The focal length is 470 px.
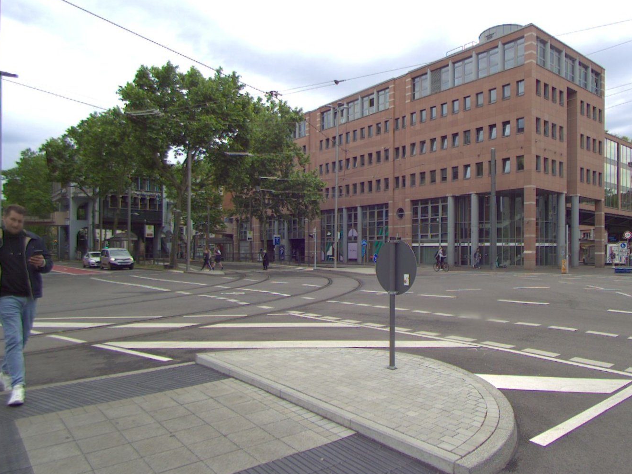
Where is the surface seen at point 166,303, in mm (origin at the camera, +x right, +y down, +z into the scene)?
(-3773, 1641, 12286)

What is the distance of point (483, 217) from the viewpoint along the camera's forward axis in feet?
143

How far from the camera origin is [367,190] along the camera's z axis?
55.0m

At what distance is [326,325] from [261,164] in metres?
44.5

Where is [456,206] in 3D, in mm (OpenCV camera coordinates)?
(14095, -2947, 46051)

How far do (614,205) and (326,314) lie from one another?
66.8m

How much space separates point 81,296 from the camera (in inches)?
576

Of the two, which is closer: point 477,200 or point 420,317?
point 420,317

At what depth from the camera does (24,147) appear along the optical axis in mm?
83405

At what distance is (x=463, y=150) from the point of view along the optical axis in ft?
144

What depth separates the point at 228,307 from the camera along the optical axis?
37.9 feet

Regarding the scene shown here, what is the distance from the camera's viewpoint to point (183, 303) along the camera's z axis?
1229 cm

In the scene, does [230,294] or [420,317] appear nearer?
[420,317]

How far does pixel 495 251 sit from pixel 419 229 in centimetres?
867

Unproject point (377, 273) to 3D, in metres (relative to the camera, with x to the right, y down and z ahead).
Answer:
(0.71, 0.40, 5.34)

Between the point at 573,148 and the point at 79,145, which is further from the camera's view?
the point at 79,145

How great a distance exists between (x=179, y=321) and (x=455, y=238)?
40.6 meters

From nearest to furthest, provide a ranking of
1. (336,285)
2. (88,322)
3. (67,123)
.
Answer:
(88,322) → (336,285) → (67,123)

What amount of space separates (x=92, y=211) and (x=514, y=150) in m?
56.0

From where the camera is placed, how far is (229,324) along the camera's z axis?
28.9 ft

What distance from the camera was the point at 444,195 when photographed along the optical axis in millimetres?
46582

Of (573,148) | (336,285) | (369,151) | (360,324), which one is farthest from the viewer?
(369,151)

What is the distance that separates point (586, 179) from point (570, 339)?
45024mm
